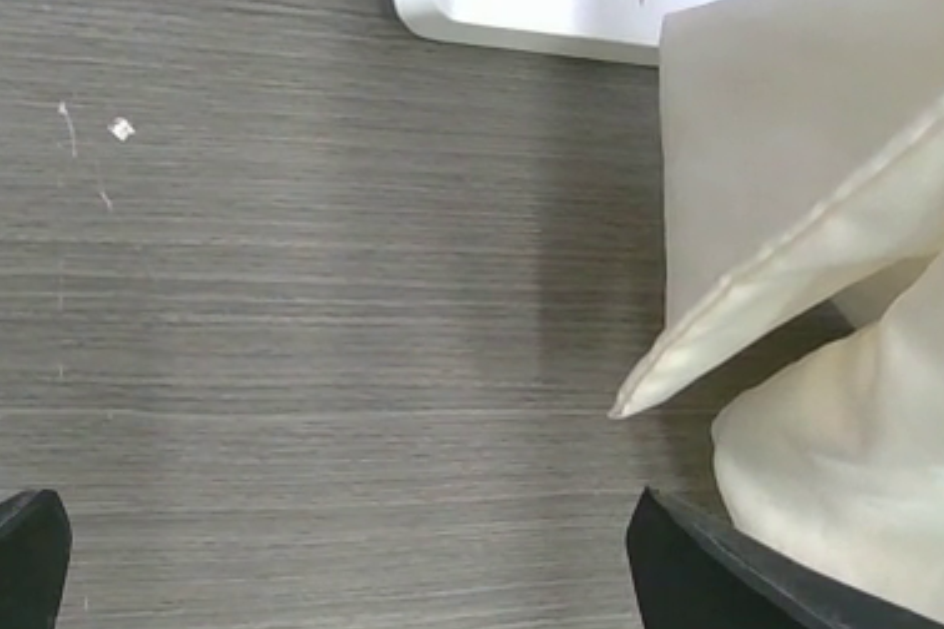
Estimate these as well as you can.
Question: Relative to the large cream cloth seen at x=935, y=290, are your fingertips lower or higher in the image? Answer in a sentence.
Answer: In the image, the fingertips appear lower than the large cream cloth seen at x=935, y=290.

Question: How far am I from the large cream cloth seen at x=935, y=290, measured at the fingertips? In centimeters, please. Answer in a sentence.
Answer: The large cream cloth seen at x=935, y=290 lies roughly 13.9 cm from the fingertips.

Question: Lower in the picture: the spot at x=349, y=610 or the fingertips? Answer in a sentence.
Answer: In the picture, the spot at x=349, y=610 appears lower than the fingertips.

